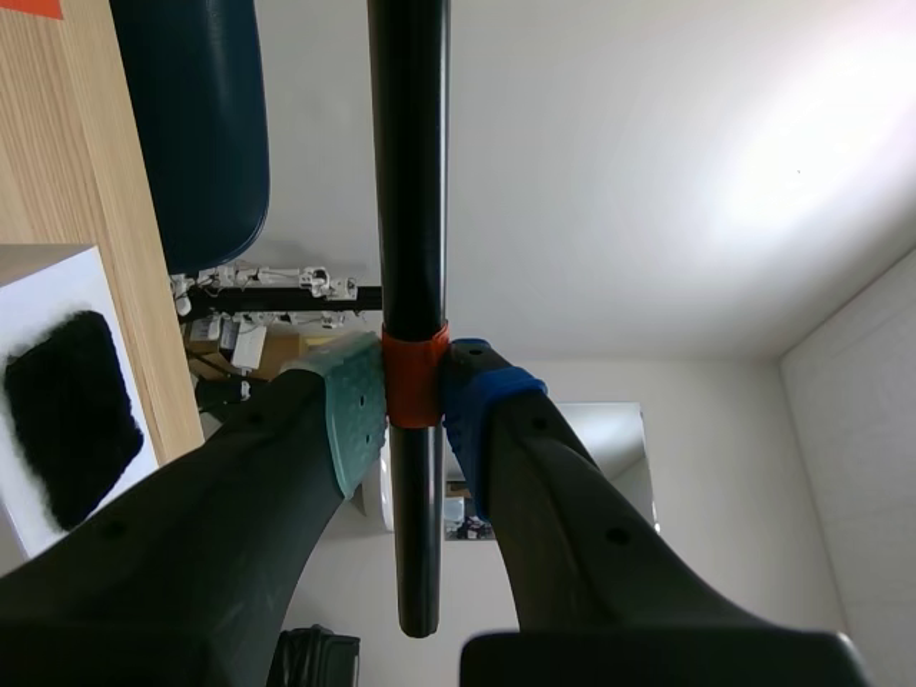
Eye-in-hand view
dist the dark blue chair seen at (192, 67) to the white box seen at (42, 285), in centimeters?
32.8 centimetres

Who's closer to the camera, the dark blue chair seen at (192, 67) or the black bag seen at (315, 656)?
the dark blue chair

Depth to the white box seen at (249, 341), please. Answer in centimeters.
262.1 centimetres

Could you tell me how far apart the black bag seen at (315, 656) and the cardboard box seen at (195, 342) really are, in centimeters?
148.1 centimetres

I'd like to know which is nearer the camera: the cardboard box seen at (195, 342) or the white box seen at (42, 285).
the white box

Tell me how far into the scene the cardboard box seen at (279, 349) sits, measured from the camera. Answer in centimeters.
266.4 centimetres

